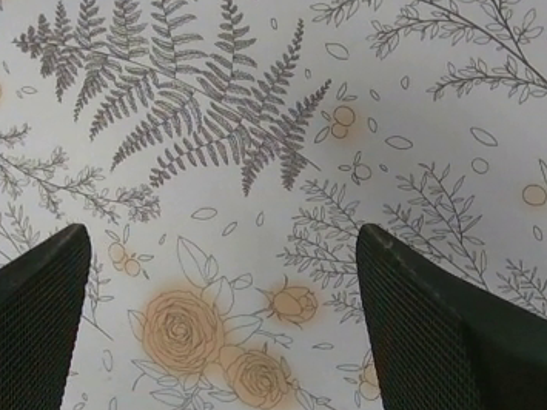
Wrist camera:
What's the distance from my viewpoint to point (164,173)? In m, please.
Approximately 0.276 metres.

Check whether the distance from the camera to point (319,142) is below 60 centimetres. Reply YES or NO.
YES

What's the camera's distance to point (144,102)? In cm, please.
About 27.4 centimetres from the camera.

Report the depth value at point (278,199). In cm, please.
26.4 centimetres or so.

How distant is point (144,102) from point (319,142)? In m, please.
Roughly 0.084 metres.

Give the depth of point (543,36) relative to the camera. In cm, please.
Roughly 22.9 centimetres from the viewpoint.

